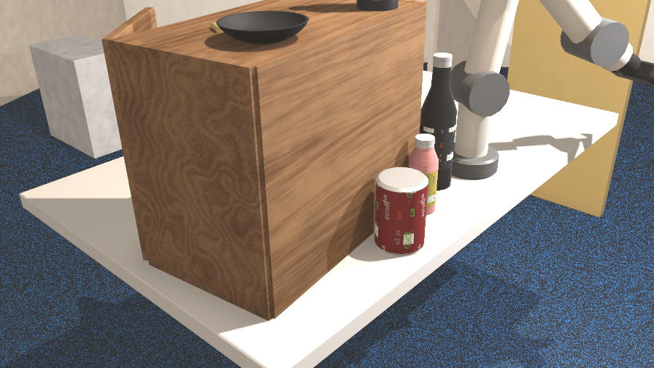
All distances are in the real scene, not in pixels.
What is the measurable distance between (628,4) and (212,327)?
174.5cm

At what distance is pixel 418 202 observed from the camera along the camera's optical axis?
0.835 meters

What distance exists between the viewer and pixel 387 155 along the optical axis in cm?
90.1

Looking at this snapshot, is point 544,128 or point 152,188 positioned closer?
point 152,188

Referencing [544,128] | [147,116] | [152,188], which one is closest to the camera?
[147,116]

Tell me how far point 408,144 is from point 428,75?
2.412 ft

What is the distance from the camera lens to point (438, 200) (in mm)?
1017

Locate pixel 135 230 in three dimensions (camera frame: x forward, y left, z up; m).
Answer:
(0.947, 0.301, -0.073)

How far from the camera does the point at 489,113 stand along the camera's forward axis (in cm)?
103.2

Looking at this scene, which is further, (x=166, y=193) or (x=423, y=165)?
(x=423, y=165)

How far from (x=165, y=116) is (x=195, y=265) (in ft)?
0.678

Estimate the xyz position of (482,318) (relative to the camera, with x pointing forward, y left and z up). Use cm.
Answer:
(172.3, -44.6, -38.5)

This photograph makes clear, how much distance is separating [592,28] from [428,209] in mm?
425

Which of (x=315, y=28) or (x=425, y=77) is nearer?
(x=315, y=28)

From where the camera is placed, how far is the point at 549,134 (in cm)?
125.9

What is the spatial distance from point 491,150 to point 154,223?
0.623 m

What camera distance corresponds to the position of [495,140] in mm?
1237

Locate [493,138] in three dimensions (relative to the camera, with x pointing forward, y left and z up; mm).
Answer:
(1247, -345, 94)

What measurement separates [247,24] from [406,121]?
0.308m

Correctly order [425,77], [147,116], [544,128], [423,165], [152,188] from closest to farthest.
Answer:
[147,116]
[152,188]
[423,165]
[544,128]
[425,77]

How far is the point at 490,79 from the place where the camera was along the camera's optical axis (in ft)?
3.293

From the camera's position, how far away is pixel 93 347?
64.76 inches

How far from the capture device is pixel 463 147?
108.1cm
